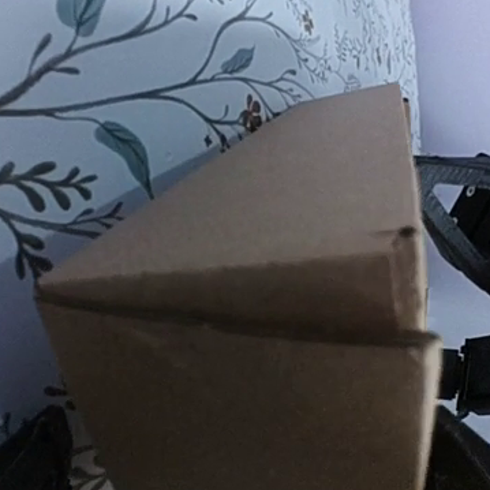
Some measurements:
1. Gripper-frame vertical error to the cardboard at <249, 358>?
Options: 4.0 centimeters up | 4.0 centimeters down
4.0 centimeters up
